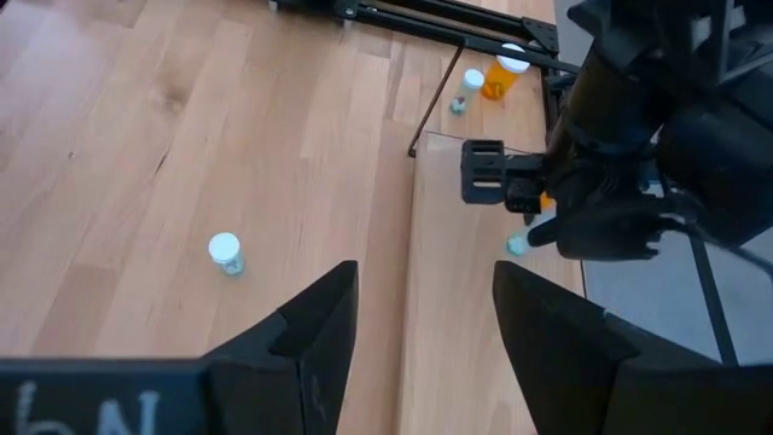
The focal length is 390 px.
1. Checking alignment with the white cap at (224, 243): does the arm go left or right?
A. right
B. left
B
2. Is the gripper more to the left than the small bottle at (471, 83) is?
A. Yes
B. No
A
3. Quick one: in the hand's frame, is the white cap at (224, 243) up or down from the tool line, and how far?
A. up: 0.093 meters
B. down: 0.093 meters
B
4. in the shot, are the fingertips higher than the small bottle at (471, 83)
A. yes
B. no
B
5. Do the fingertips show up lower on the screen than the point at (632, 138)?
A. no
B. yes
B
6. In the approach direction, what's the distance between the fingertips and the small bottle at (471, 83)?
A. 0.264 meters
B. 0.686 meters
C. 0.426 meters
C
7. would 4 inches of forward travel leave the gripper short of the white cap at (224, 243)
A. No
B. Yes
B
